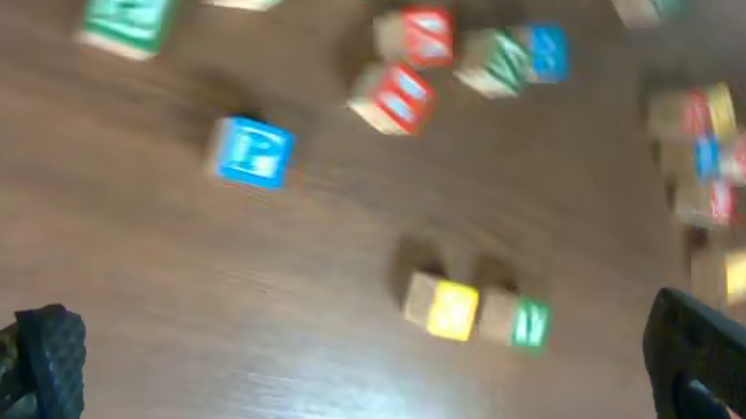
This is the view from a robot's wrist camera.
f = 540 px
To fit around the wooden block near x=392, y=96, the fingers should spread 4.5 cm.
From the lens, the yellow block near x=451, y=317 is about 32.2 cm away.
